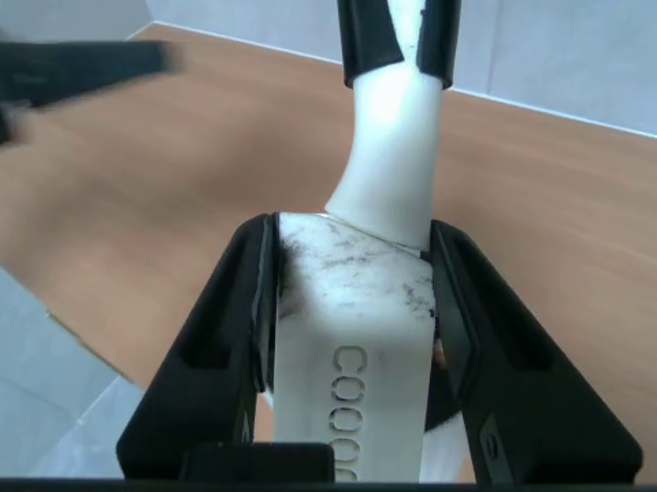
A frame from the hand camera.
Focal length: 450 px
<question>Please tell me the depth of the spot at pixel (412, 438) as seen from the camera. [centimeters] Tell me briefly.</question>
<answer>It's 12.7 centimeters away.</answer>
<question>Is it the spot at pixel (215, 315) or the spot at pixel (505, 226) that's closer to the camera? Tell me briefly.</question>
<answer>The spot at pixel (215, 315) is nearer.</answer>
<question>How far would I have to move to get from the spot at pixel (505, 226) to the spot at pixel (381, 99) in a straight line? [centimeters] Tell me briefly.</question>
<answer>About 45.5 centimeters apart.</answer>
